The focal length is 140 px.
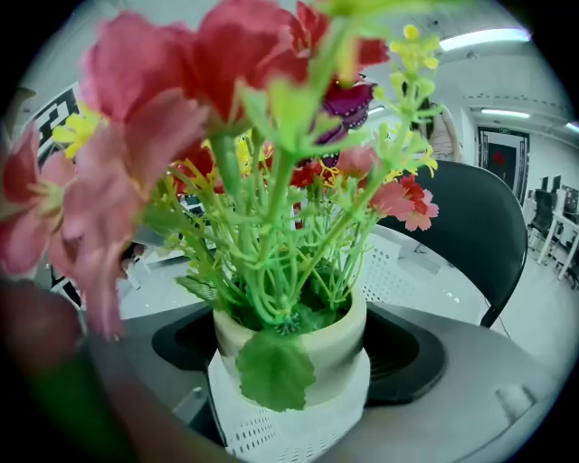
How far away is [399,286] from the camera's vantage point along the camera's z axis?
0.218 meters

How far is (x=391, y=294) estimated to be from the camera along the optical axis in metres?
0.237

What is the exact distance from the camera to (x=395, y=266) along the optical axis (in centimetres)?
22.5
